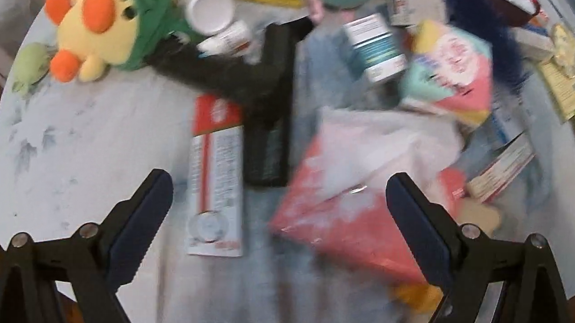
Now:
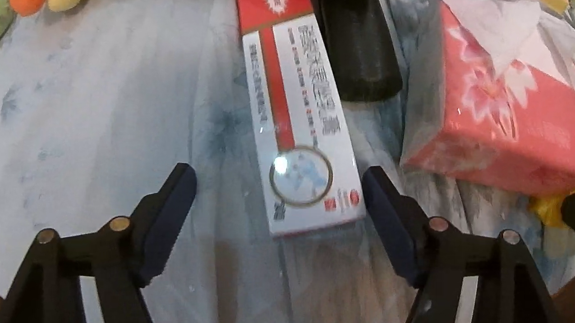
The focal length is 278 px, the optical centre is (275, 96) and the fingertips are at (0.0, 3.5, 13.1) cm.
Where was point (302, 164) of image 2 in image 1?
[211, 220]
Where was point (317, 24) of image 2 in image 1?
[240, 133]
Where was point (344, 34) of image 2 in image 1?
[251, 145]
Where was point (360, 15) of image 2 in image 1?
[267, 130]
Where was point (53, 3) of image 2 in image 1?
[83, 76]
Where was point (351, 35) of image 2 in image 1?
[253, 147]
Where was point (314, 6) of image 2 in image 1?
[241, 120]
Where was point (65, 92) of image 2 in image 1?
[89, 141]
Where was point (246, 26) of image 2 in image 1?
[196, 130]
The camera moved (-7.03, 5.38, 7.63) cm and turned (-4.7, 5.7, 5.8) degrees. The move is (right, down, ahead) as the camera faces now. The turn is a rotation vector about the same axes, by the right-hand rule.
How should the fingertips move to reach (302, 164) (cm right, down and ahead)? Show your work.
In image 1: (211, 220)
Lens distortion: too large to triangulate
Depth ≈ 11.1 cm
Right of the camera = (x - centre x) × depth / focal length = (302 - 275) × 11.1 / 278 = 1.1 cm
Down from the camera = (y - centre y) × depth / focal length = (164 - 96) × 11.1 / 278 = 2.7 cm
Offset = (right, down, depth) - fingertips = (1.1, 2.7, 11.1) - (0.0, 3.5, 13.1) = (1.1, -0.8, -2.0) cm
Between the fingers? maybe
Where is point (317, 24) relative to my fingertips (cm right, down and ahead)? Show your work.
In image 1: (240, 133)
Lens distortion: small
Corrected for the turn = (240, 133) rotated by (4.7, -5.7, -5.8) degrees = (215, 115)
Disparity in x = 215 - 317 = -102 px
Pixels from centre = 215 - 275 = -60 px
Depth = (focal length × move right - pixels from centre × move ahead) / disparity = (278 × (-7.03) - (-60) × 7.63) / (-102) = (-1954.34 - (-457.8)) / (-102) = -1496.54 / (-102) = 14.7 cm
Right of the camera = (x - centre x) × depth / focal length = (317 - 275) × 14.7 / 278 = 2.2 cm
Down from the camera = (y - centre y) × depth / focal length = (24 - 96) × 14.7 / 278 = -3.8 cm
Offset = (right, down, depth) - fingertips = (2.2, -3.8, 14.7) - (0.0, 3.5, 13.1) = (2.2, -7.3, 1.6) cm
Between the fingers? no
